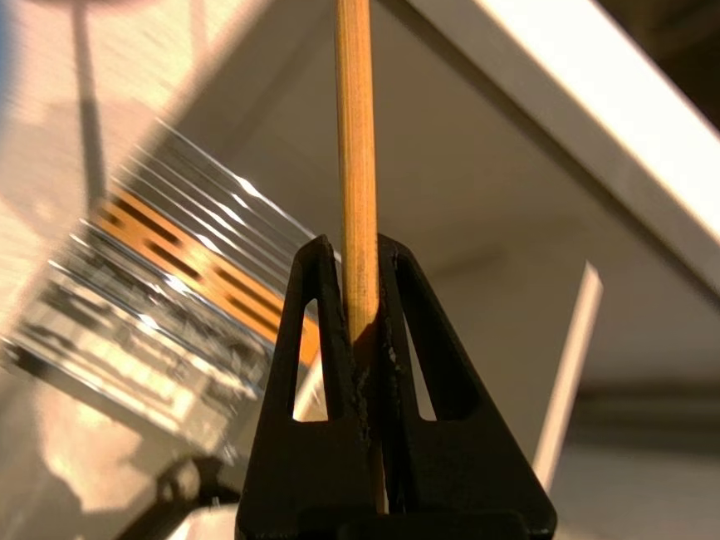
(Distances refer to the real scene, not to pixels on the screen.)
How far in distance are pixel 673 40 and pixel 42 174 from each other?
867mm

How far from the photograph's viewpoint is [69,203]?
22.8 centimetres

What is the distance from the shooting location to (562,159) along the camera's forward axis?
0.490 m

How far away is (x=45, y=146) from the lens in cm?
22.8

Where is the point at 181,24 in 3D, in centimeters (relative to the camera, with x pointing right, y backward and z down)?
(-9.7, -28.1, -13.2)

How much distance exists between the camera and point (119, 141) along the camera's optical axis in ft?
0.812

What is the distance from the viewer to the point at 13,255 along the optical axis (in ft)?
0.692

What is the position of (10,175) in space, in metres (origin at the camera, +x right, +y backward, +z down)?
(-0.152, -0.218, -0.041)

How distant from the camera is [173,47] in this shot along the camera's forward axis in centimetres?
27.6

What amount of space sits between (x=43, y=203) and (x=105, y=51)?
0.284 feet

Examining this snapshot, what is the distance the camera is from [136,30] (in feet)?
0.873

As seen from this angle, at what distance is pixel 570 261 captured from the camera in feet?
1.881

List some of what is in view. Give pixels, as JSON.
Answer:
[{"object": "chopstick", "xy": [356, 142]}]
